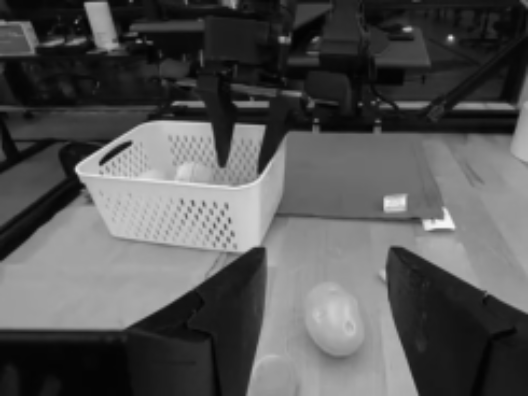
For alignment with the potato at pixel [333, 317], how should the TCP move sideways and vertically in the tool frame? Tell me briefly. Translate 1.7 cm right and 11.0 cm down.
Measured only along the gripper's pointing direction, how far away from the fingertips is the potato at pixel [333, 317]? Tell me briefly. Estimated 11.6 cm.
